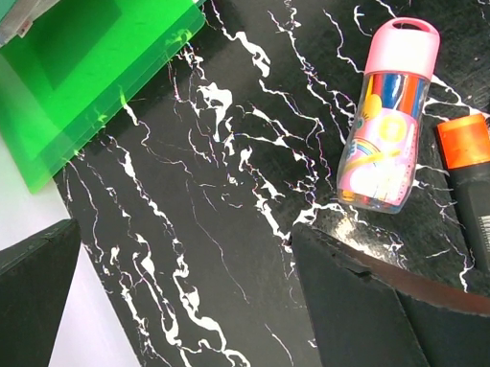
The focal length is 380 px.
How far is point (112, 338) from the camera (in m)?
0.423
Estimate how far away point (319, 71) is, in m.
0.310
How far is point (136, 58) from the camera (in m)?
0.403
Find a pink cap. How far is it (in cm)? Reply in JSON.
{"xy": [398, 49], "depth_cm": 24.7}
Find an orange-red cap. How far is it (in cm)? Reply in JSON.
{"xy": [464, 135], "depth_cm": 24.7}
